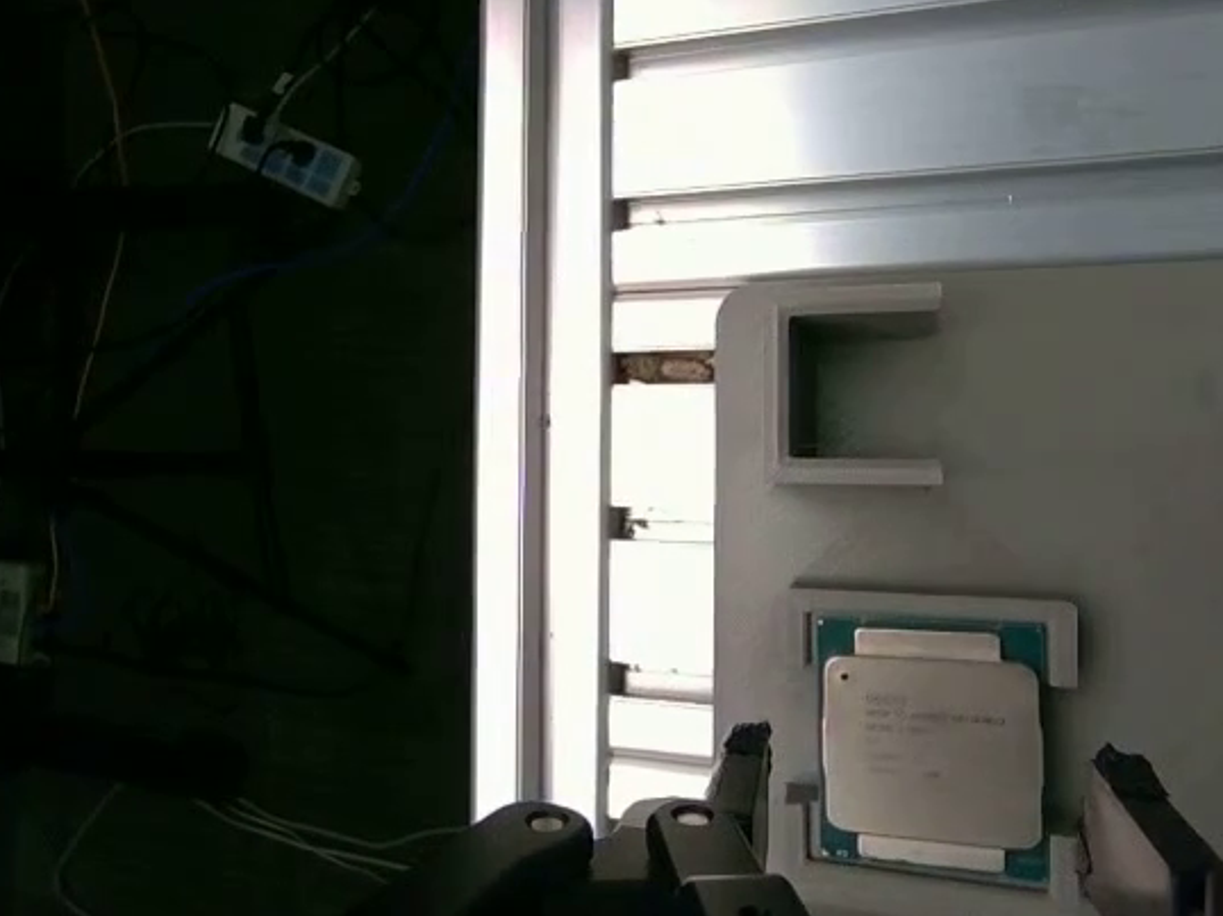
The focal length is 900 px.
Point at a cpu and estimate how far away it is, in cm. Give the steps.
Pixel: (930, 748)
Edge pixels: (819, 731), (1044, 745)
Apparent size = √((1044 - 819)² + (745 - 731)²) = 225 px
Physical size ≈ 4.4 cm
Distance from the camera = focal length · physical size / apparent size = 900 · 4.4 / 225 = 17.6 cm
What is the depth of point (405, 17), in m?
1.102
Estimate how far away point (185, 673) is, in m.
1.177
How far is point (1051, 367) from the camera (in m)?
0.183
